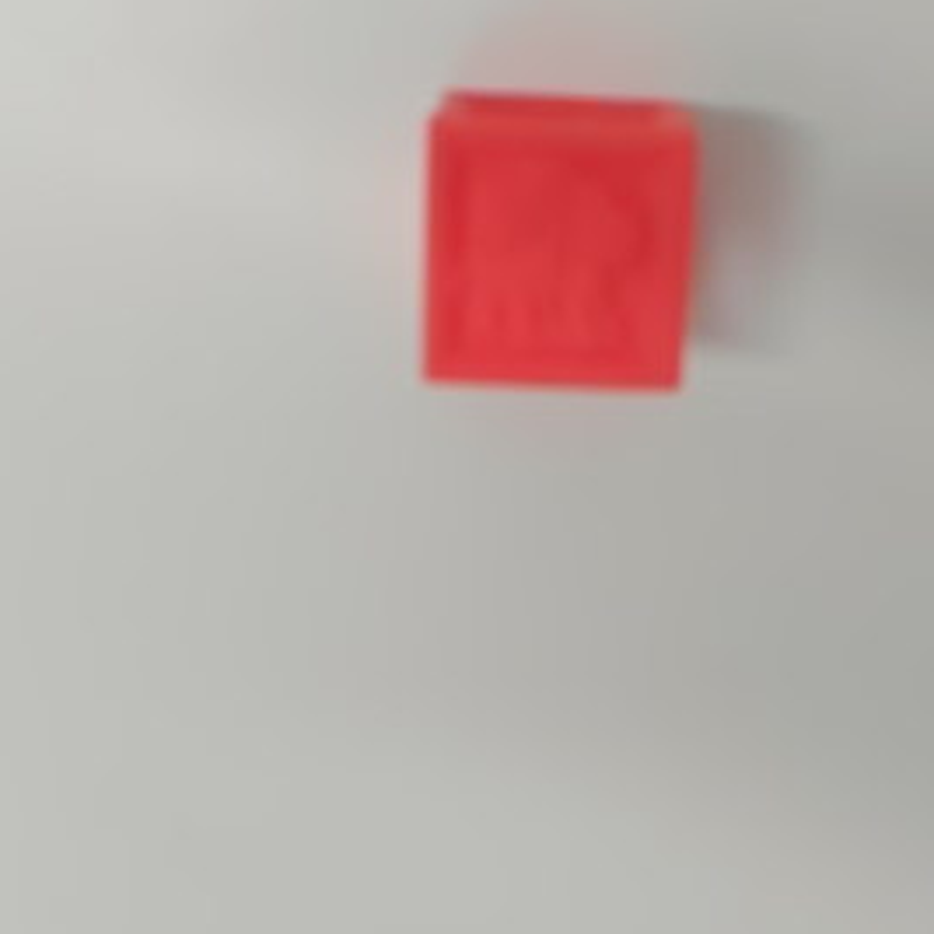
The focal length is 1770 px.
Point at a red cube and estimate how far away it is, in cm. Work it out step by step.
Position in the image: (561, 201)
Edges: (431, 236), (689, 247)
Size in pixels = √((689 - 431)² + (247 - 236)²) = 258 px
Actual size ≈ 5.3 cm
Distance from the camera = focal length × actual size / size in pixels = 1770 × 5.3 / 258 = 36.4 cm
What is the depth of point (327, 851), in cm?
45.3
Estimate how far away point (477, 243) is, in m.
0.36
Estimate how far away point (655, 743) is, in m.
0.44
